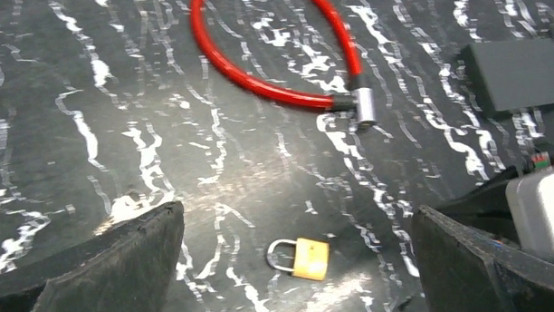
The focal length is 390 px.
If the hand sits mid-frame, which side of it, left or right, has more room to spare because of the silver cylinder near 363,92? Left.
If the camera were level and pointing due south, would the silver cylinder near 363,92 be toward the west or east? West.
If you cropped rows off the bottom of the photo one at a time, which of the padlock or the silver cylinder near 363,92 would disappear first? The padlock.
